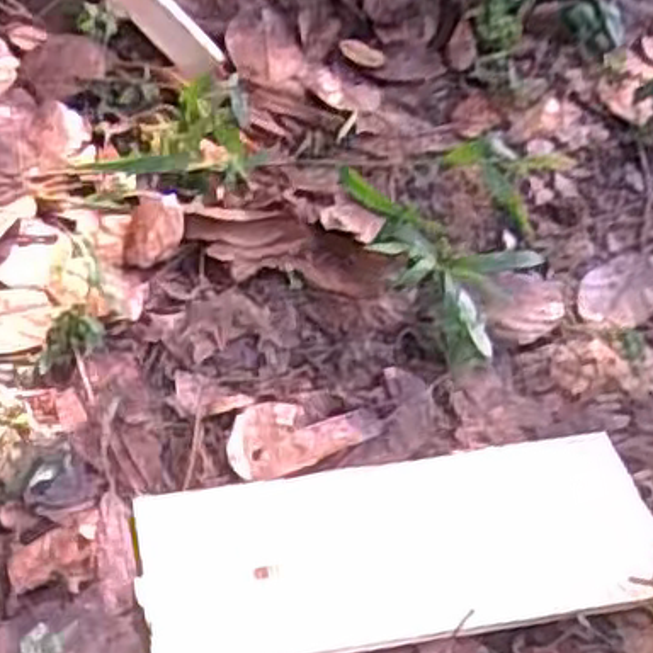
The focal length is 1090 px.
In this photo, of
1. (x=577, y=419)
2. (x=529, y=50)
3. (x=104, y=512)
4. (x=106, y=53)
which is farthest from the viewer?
(x=529, y=50)

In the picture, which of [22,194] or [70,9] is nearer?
[22,194]

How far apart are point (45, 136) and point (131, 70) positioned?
0.334 feet

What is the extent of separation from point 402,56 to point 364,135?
4.68 inches

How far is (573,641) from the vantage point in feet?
2.031

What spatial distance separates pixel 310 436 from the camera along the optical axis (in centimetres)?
71.2

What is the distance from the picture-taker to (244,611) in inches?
24.29

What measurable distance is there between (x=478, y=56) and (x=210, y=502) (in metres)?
0.535

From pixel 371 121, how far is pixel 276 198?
0.149m

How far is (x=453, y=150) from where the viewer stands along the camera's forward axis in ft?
3.028

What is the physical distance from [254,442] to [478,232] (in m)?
0.281

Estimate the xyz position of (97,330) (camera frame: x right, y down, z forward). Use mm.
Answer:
(-160, 3, 761)

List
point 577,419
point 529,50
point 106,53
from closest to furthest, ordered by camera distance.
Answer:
point 577,419 < point 106,53 < point 529,50

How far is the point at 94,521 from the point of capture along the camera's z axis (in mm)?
658

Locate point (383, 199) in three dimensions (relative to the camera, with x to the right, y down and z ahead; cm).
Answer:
(4.4, -9.9, 88.8)

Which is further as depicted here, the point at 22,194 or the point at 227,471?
the point at 22,194

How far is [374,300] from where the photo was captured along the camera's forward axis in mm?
800

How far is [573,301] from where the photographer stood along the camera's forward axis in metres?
0.825

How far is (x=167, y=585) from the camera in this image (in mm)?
626

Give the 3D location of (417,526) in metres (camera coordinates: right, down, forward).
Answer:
(0.055, 0.122, 0.662)

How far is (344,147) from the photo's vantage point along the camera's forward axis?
0.929m

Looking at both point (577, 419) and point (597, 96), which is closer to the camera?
point (577, 419)

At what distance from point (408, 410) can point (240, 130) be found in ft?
0.961
